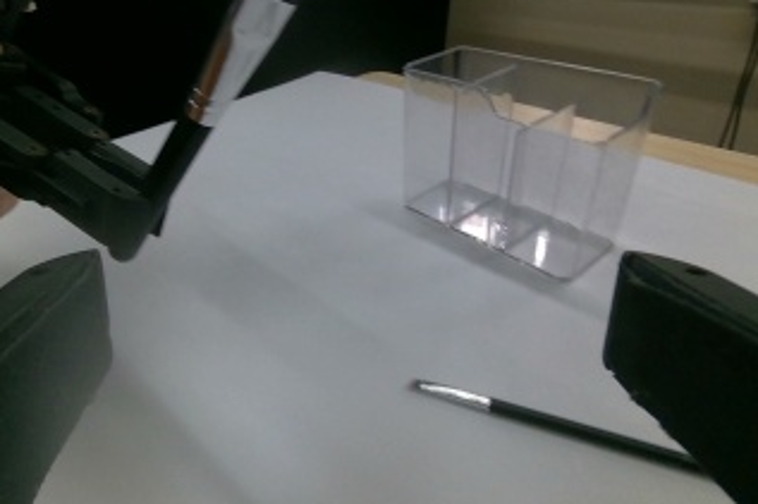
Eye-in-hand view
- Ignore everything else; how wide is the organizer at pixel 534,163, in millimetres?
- 132 mm
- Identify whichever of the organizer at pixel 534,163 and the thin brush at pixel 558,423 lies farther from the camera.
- The organizer
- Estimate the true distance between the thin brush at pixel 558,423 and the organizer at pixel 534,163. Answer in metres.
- 0.130 m
